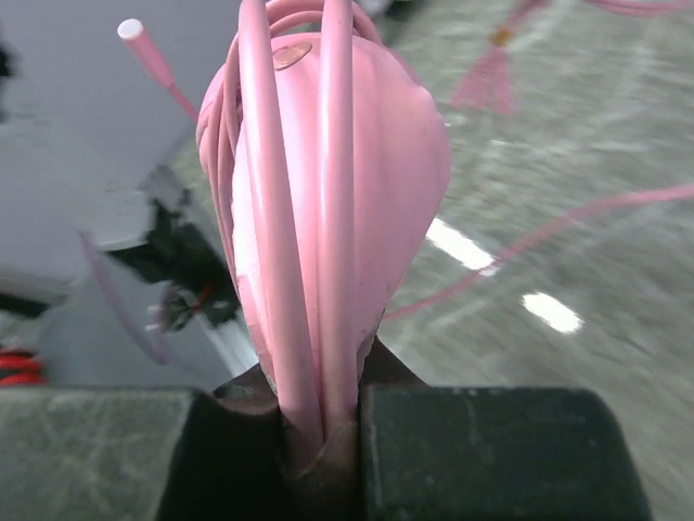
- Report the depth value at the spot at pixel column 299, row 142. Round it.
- 0.09 metres or so.
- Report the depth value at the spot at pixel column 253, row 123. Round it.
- 0.08 metres or so.
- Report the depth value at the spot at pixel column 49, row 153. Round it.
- 0.37 metres or so.
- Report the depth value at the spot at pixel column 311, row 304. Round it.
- 0.07 metres or so.
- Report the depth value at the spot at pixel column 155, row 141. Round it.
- 0.77 metres or so.
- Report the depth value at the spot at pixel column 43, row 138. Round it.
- 0.36 metres or so.
